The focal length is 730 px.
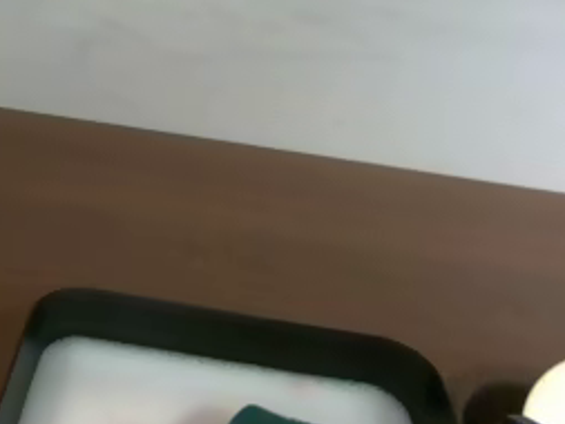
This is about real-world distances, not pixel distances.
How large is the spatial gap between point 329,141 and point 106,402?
0.344 m

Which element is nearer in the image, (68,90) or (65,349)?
(65,349)

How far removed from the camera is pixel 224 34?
557 millimetres

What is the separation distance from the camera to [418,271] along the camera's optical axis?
48.1 centimetres

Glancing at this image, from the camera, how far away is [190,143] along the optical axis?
1.898ft

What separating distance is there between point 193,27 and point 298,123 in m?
0.114

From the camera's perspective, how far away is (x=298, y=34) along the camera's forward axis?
56.1cm

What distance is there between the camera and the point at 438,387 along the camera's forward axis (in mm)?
344

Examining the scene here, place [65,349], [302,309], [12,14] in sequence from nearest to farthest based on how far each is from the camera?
[65,349] < [302,309] < [12,14]

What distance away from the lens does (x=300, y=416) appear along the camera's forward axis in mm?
334

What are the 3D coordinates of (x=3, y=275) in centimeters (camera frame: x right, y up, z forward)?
(-15.4, -3.5, 38.1)

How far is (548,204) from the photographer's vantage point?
2.013ft

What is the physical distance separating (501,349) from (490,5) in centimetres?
26.3

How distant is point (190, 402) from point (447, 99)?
361 mm

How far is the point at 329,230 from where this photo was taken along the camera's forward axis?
50.0 centimetres

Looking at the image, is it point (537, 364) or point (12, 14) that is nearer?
point (537, 364)

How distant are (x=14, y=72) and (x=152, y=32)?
0.390ft

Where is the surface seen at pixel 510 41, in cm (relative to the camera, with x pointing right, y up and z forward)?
(16.3, 12.6, 57.5)

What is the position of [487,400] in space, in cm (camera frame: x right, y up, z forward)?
(9.8, -9.3, 38.6)

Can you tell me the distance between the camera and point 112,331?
342 millimetres

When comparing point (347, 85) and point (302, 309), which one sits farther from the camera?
point (347, 85)

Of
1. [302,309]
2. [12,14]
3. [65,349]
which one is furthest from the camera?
[12,14]

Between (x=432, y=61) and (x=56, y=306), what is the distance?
0.363 metres
